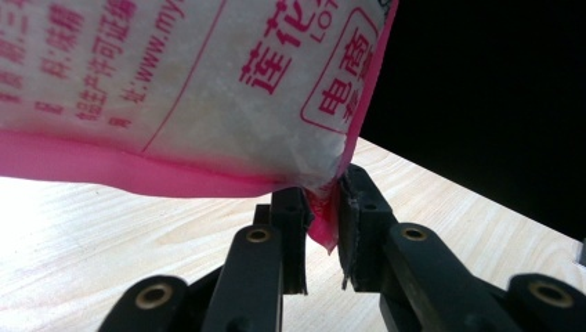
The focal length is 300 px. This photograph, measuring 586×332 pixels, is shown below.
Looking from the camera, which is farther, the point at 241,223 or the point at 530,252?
the point at 530,252

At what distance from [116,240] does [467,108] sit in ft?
1.199

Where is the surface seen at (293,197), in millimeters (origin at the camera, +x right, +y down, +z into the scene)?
(0, 9, 84)

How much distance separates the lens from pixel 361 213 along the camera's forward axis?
0.245 feet

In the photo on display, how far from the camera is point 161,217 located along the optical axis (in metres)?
0.203

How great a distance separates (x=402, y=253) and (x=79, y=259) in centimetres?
17.8

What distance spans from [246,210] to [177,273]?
0.225 feet

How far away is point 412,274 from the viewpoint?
59 mm

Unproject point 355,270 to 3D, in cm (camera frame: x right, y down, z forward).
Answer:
(1.7, 2.8, 8.0)

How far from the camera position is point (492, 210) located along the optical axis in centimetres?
27.5

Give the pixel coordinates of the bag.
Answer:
[172, 90]

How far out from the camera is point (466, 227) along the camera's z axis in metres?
0.246

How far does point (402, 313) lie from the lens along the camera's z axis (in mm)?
68

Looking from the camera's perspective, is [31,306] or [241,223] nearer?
[31,306]

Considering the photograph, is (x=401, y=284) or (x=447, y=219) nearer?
(x=401, y=284)

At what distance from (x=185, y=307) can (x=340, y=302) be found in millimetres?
131

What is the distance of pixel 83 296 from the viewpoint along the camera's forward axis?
5.82 inches

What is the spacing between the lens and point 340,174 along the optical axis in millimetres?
92
